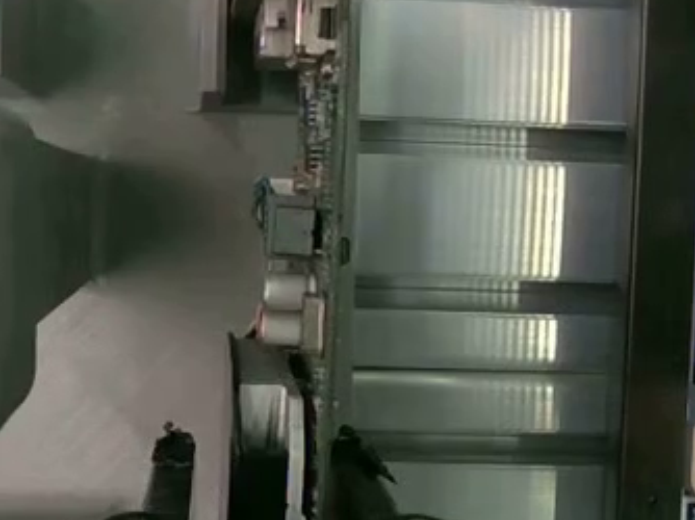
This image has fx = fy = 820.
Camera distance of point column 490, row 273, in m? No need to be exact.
Maybe 0.22 m.

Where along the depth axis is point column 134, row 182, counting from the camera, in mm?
Estimated at 195 mm.

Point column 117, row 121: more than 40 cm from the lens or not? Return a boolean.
False

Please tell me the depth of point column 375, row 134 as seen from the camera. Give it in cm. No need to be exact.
21 cm, roughly.

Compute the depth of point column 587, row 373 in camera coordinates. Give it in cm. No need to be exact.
Its depth is about 23 cm.

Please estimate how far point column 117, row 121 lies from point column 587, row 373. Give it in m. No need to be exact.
Estimated: 0.14 m.

